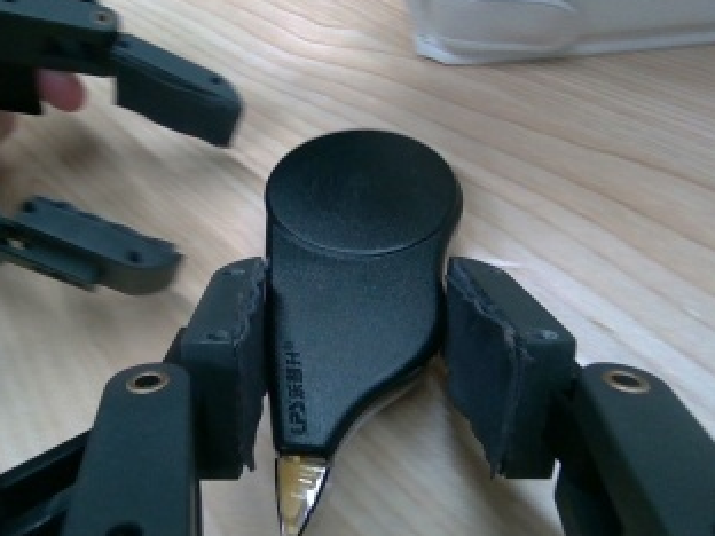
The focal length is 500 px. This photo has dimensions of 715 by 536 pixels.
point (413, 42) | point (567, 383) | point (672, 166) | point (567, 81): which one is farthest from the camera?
point (413, 42)

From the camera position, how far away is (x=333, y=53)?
0.615 feet

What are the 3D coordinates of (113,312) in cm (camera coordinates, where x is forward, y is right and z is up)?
(14.5, -7.4, -1.4)

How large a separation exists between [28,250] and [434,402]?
0.104m

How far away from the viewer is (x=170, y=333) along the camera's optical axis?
136 mm

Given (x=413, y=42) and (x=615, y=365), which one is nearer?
(x=615, y=365)

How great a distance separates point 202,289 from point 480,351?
0.296 ft

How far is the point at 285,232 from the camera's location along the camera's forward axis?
0.329ft

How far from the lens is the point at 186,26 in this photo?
0.224 m

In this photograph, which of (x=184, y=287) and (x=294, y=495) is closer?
(x=294, y=495)

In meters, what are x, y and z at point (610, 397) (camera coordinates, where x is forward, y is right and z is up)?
(0.065, 0.031, -0.016)

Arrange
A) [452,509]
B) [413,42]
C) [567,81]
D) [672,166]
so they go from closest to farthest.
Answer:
1. [452,509]
2. [672,166]
3. [567,81]
4. [413,42]

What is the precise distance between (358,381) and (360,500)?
0.119ft

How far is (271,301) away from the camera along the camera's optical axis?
3.64 inches

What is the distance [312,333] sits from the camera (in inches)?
3.51

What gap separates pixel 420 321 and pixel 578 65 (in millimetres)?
114

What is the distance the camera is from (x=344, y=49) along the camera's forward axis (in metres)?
0.188

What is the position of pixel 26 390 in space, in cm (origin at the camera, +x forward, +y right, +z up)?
(13.6, -9.6, -3.6)

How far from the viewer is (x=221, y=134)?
15.8 centimetres

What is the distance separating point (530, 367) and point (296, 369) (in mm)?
38

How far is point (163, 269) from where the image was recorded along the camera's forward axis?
0.123 m

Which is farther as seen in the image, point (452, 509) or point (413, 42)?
point (413, 42)
